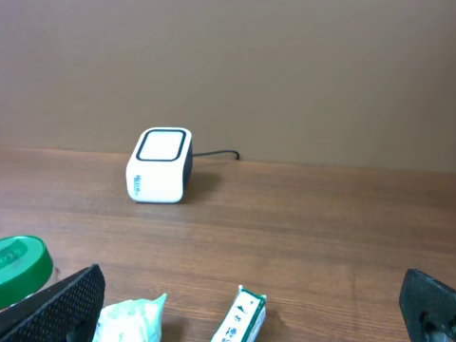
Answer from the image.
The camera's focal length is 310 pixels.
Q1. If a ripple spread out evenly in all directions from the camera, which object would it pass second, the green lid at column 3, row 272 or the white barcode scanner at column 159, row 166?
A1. the white barcode scanner

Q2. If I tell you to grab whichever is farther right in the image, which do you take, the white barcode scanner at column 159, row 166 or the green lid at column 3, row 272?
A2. the white barcode scanner

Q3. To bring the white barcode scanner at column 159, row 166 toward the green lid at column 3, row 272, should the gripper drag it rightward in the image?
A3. no

